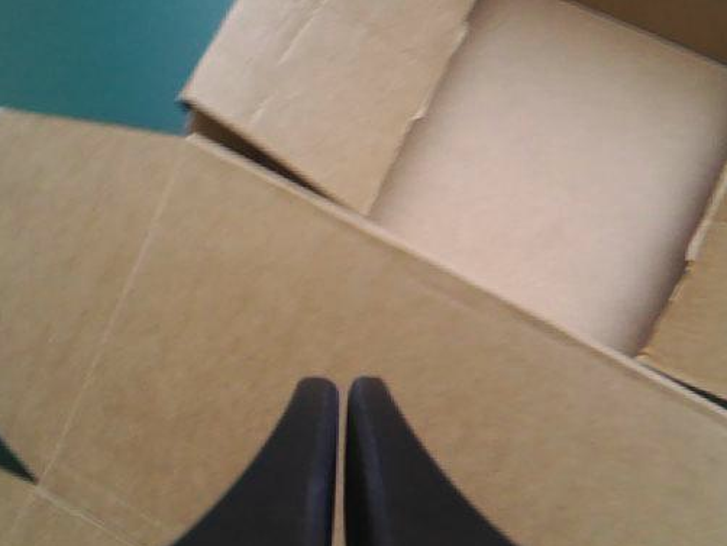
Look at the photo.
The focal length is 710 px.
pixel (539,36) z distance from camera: 406 millimetres
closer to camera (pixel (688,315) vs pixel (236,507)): pixel (236,507)
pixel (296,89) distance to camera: 307 millimetres
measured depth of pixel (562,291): 378 millimetres
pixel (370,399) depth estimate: 110 millimetres
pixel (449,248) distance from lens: 383 millimetres
